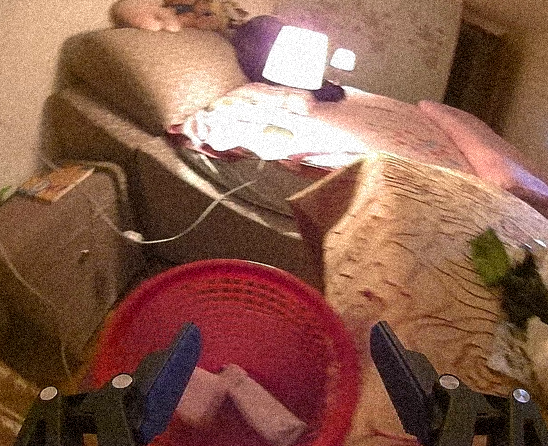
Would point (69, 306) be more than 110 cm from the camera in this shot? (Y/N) N
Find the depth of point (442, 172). 38.1 cm
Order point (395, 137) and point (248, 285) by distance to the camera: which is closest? Point (248, 285)
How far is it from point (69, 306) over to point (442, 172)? 89.9 cm
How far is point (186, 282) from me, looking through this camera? 25.5 cm
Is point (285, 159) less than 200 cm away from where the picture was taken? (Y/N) Y
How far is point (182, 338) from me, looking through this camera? 9.4 cm
